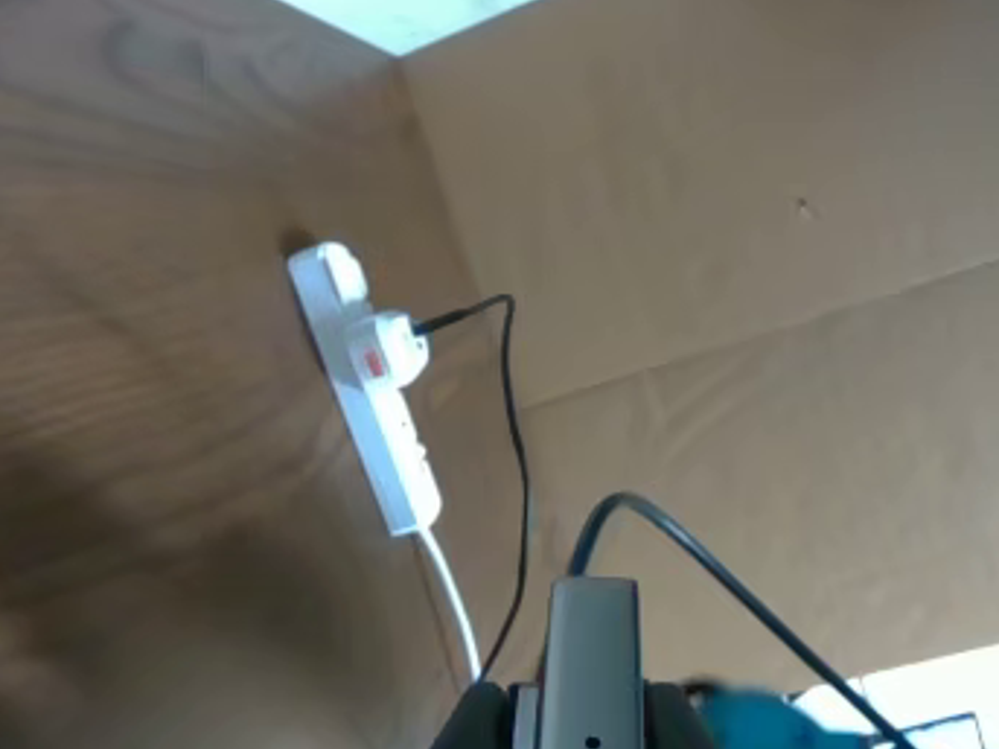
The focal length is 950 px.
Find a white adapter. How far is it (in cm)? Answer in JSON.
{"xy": [371, 345], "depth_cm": 61.5}
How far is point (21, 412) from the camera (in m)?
0.370
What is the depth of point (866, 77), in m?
0.927
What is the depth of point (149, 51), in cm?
54.7
